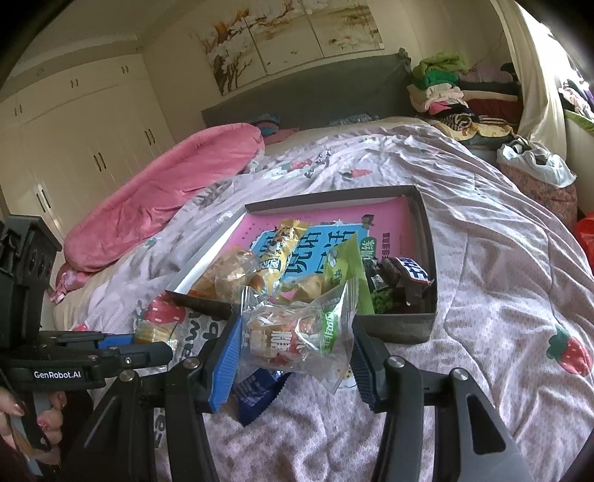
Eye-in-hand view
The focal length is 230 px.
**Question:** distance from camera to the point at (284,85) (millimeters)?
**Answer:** It's 1705 mm away.

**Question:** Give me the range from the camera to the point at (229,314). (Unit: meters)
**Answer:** The depth is 0.216 m.

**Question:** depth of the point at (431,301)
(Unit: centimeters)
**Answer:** The point at (431,301) sits about 14.2 cm away.

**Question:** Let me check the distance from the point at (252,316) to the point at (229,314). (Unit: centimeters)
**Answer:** Around 11.0 cm, point to point.

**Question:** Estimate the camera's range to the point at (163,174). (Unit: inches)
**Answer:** I'd estimate 29.1 in.

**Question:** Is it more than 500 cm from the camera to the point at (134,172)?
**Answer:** No

